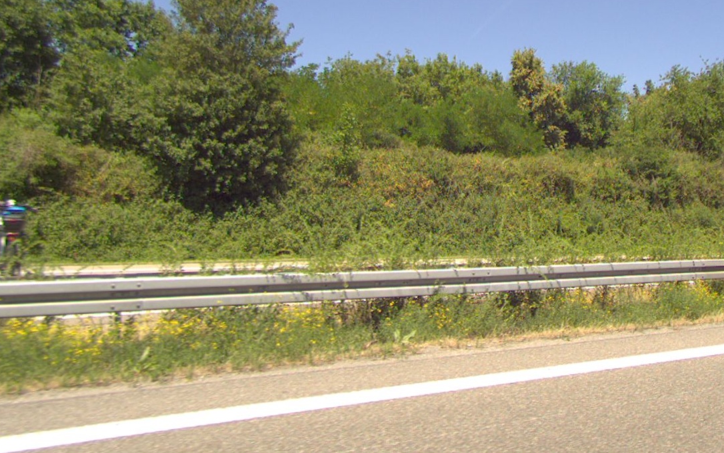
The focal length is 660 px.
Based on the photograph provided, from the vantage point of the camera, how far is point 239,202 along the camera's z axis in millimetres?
29914

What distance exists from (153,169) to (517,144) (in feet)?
78.3

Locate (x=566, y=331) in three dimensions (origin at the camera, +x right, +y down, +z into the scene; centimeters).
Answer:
(242, 120, 757)

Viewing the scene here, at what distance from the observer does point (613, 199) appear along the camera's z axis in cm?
3847

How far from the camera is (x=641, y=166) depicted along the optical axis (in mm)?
40002

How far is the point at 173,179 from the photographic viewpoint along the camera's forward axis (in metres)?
30.2

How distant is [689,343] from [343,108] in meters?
31.0

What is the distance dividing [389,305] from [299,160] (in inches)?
1018

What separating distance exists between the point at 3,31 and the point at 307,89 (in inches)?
667

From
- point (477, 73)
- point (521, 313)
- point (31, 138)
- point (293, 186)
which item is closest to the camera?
point (521, 313)

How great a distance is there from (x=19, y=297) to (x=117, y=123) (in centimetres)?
2727

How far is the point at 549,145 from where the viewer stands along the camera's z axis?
156 feet

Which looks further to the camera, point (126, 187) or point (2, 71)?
point (2, 71)

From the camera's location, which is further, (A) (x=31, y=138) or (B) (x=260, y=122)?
(B) (x=260, y=122)

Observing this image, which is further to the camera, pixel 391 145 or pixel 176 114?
pixel 391 145

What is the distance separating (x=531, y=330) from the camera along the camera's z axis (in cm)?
771

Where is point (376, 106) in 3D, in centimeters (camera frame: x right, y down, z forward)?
(93, -703, 4008)

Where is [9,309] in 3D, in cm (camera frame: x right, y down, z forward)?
(-309, 71, 646)

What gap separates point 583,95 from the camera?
187 ft

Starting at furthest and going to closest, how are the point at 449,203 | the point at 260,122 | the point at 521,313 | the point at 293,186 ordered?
the point at 449,203
the point at 293,186
the point at 260,122
the point at 521,313

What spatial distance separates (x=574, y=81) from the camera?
2169 inches

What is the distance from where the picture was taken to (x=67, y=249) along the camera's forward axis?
10033mm

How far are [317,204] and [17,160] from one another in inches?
456
